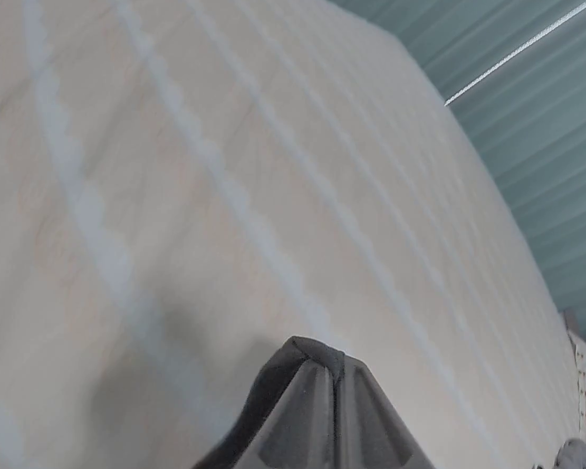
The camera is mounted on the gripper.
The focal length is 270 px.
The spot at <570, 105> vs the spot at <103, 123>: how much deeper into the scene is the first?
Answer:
Looks like 56.6 cm.
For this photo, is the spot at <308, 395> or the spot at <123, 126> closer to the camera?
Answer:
The spot at <308, 395> sits closer.
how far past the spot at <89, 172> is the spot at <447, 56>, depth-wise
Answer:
The spot at <447, 56> is 81.9 cm farther back.
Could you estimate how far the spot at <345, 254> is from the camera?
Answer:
Estimated at 19.6 cm.
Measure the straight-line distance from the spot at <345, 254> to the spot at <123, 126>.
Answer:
About 16.5 cm.
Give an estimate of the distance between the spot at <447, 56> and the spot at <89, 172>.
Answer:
It comes to 134.9 cm.
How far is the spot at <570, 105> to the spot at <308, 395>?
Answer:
Close to 140.5 cm.
